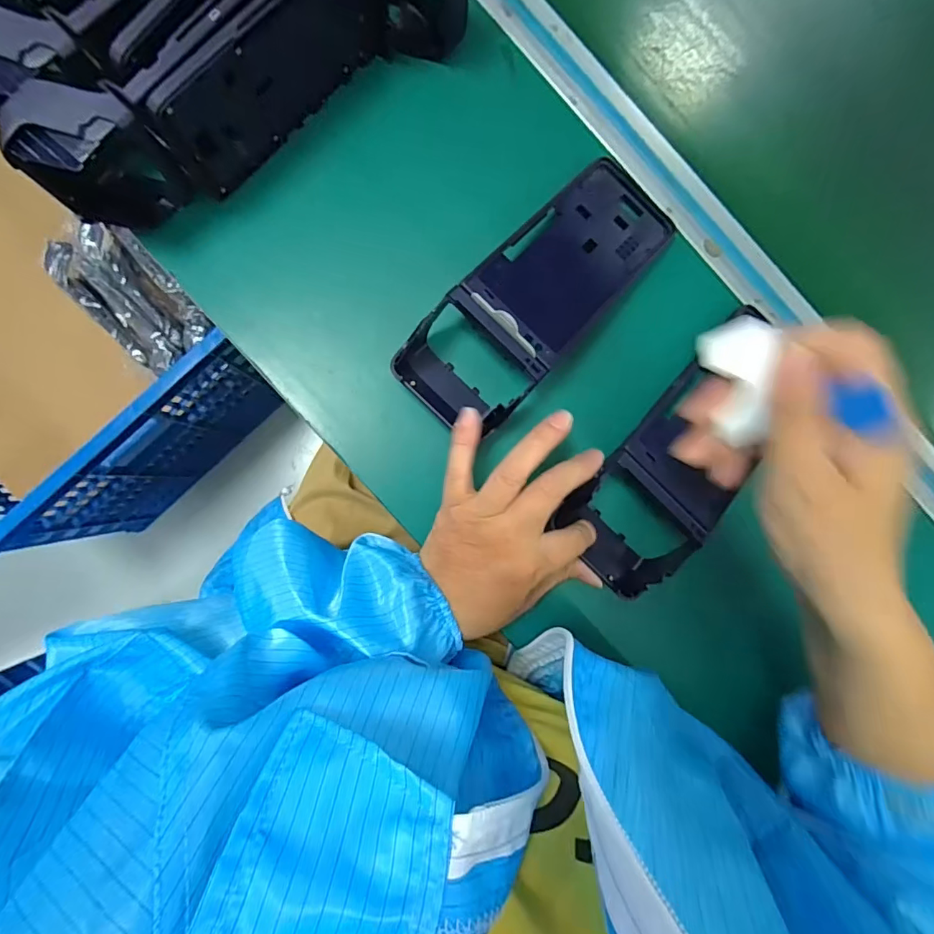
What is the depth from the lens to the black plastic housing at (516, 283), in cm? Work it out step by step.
Opposite edges: (637, 183), (425, 406)
Physical size parallel to the image plane: about 20.8 cm
Size in the image = sqrt((637 - 425)^2 + (406 - 183)^2) = 308 px
Focal length: about 490 px
Depth = focal length * physical size / size in the image = 490 * 20.8 / 308 = 33.1 cm
